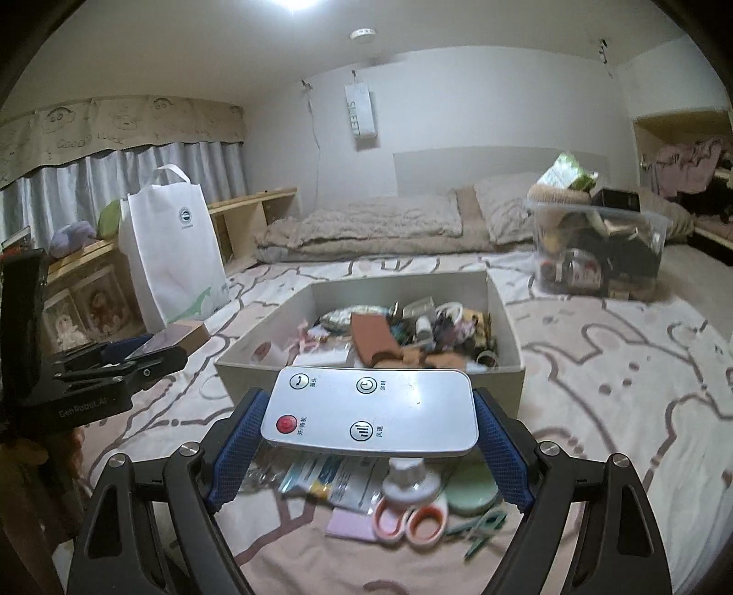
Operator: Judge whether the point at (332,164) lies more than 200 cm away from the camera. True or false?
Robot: false
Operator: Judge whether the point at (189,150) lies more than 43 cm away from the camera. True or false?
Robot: true
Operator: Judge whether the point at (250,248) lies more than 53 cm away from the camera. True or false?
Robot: true
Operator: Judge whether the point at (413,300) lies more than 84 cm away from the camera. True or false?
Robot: false
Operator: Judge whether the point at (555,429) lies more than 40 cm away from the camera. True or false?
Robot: false
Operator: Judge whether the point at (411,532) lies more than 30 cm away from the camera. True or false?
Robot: false
